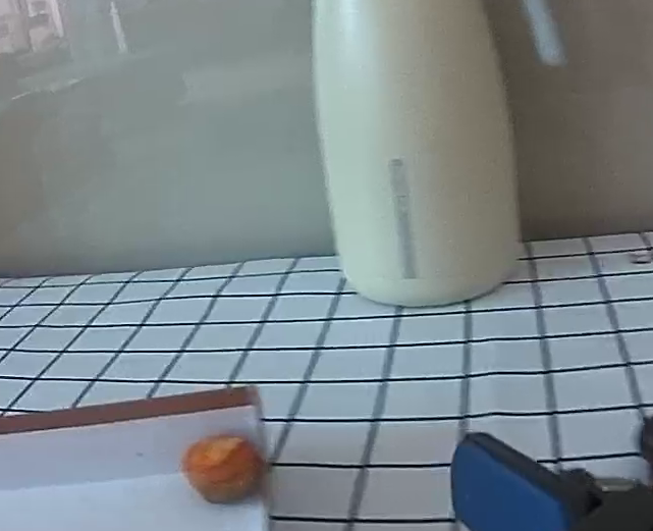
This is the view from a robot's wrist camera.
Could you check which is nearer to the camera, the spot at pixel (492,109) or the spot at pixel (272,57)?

Of the spot at pixel (492,109) and the spot at pixel (272,57), the camera is closer to the spot at pixel (492,109).

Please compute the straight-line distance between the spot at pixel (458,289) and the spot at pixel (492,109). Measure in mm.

As the crow flies, the spot at pixel (458,289) to the spot at pixel (492,109) is 120 mm.

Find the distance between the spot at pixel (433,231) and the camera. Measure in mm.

In camera coordinates, the spot at pixel (433,231) has a depth of 484 mm.

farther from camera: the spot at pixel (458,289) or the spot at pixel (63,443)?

Between the spot at pixel (458,289) and the spot at pixel (63,443), the object deeper in the scene is the spot at pixel (458,289).

